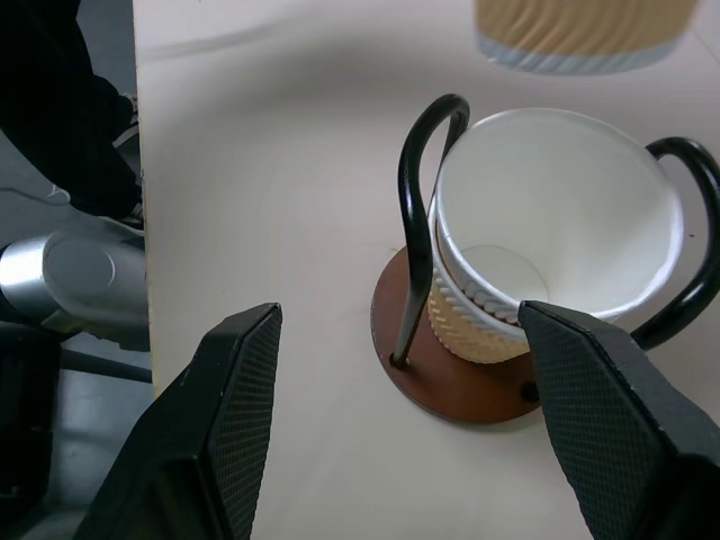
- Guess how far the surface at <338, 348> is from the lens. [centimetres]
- 23.6 centimetres
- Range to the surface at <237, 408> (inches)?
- 2.7 inches
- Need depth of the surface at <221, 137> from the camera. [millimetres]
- 293 millimetres
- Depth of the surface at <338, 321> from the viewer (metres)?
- 0.242 metres
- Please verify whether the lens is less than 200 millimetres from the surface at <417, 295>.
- Yes
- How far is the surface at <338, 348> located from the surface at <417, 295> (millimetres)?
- 105 millimetres
